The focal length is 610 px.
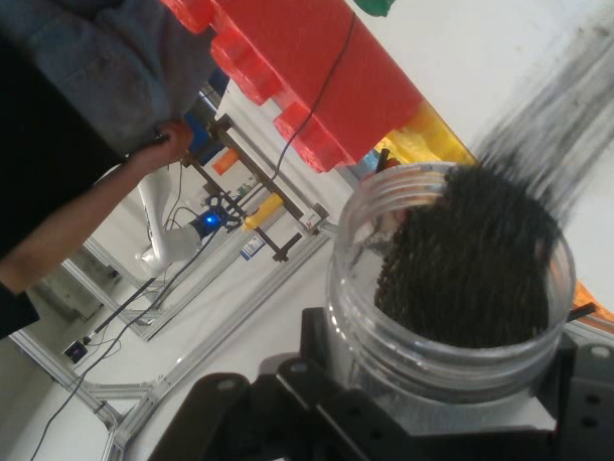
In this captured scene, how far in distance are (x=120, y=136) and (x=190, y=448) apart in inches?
41.53

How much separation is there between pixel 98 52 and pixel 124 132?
0.471ft

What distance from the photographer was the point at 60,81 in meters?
1.01

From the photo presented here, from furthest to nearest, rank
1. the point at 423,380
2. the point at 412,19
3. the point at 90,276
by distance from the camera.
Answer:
the point at 90,276 > the point at 412,19 > the point at 423,380

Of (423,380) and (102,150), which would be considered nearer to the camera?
(423,380)

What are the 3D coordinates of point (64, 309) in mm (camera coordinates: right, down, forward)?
(-2264, 741, 5759)

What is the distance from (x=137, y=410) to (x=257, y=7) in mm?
2569

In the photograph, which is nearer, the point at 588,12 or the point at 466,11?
the point at 588,12

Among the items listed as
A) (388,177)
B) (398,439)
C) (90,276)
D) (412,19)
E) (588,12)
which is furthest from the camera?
(90,276)

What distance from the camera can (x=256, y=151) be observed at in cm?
250.8

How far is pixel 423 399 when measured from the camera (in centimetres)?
14.3

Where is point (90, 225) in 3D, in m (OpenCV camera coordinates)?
(-0.398, -0.008, 1.126)

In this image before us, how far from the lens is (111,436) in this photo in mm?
2936

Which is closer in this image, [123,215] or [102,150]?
[102,150]

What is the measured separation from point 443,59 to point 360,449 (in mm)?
545

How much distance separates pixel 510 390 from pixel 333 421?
0.183 ft

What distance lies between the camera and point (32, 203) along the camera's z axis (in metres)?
1.06

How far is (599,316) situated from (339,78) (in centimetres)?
55.2

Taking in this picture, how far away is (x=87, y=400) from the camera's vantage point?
125.73 inches

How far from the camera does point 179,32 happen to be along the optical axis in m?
1.08

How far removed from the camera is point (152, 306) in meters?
4.47

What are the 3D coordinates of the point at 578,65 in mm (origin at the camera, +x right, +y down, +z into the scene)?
(193, -118, 438)

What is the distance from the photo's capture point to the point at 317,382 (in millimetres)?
127
